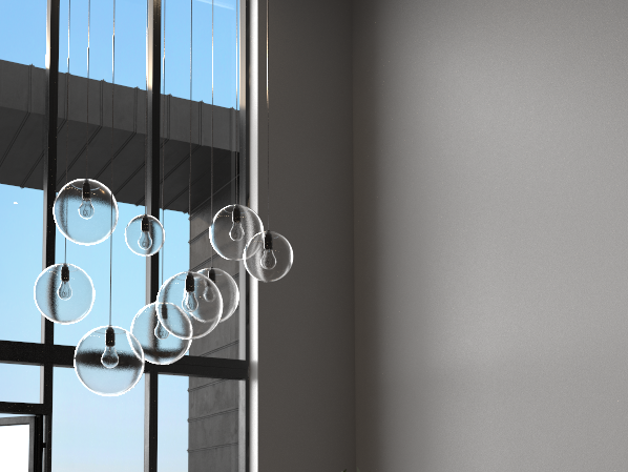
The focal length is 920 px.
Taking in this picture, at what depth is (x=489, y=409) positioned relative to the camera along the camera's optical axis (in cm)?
647

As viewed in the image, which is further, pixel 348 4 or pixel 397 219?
pixel 348 4

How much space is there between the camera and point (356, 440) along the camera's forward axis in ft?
25.9

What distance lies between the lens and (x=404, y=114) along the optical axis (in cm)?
803

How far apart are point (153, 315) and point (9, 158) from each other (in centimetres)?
439

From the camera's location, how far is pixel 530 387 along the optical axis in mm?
6156

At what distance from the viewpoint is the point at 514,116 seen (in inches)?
268

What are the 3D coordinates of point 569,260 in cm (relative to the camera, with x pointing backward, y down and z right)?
(-607, 17, 162)

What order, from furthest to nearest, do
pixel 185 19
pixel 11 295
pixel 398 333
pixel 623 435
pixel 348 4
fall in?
pixel 348 4 > pixel 185 19 > pixel 398 333 > pixel 11 295 > pixel 623 435

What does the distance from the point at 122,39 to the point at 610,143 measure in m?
4.16

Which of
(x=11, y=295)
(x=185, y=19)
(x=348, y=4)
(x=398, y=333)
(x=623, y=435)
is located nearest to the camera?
(x=623, y=435)

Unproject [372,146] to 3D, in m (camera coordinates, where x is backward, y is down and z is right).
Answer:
(-8.40, -0.75, 0.50)

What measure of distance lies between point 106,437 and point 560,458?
11.4 feet

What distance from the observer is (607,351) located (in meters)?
5.65

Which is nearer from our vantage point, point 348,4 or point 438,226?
point 438,226

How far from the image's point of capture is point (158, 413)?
24.1ft

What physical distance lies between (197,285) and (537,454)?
358 cm

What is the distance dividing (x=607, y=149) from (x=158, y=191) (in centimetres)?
356

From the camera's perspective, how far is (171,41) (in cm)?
834

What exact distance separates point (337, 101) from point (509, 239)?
2692 mm

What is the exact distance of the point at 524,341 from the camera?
629 centimetres

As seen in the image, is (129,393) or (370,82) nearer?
(129,393)

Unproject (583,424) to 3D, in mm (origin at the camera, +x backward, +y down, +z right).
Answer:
(-5699, 1154, 1674)
